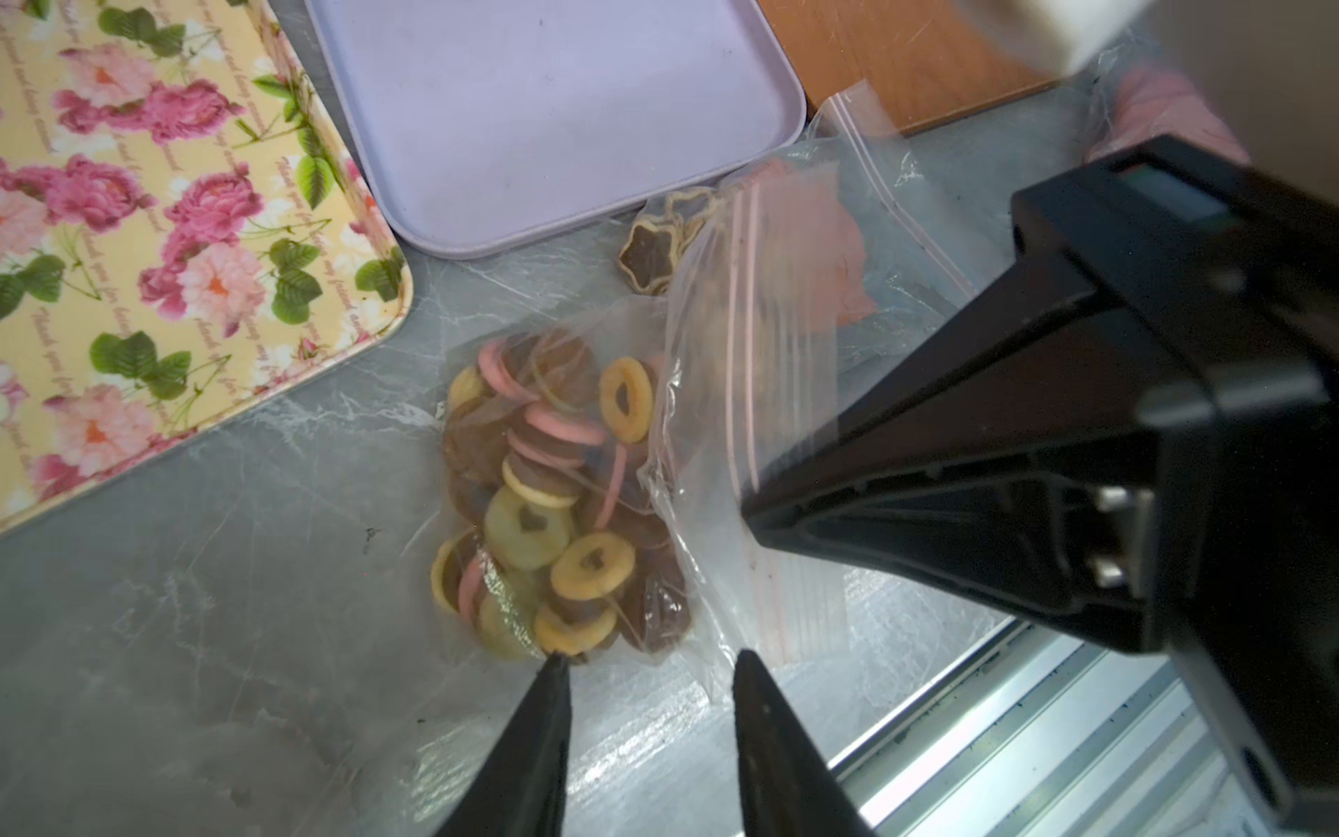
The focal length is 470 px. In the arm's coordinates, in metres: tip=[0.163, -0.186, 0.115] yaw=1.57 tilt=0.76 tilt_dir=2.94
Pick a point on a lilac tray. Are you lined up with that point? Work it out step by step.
Lilac tray: at (552, 109)
Spot straight below the gripper: (620, 626)
Gap right in the image: about -0.035 m
Gap up in the image: about 0.225 m
Image right, in the arm's axes = (cos(yaw), sin(yaw)) = (cos(1.57), sin(1.57)) = (0.001, 1.000)
Image up, in the arm's axes = (-sin(yaw), cos(yaw)) = (-1.000, 0.001)
Move = gap right * image right + gap up * image up = -0.035 * (0.001, 1.000) + 0.225 * (-1.000, 0.001) = (-0.225, -0.035) m
Target = tip + move = (0.163, -0.186) + (-0.225, -0.035) = (-0.062, -0.221) m
Length of the move = sqrt((-0.225)^2 + (-0.035)^2) = 0.228 m
Lined up (within 0.02 m)? 0.228 >= 0.02, so no
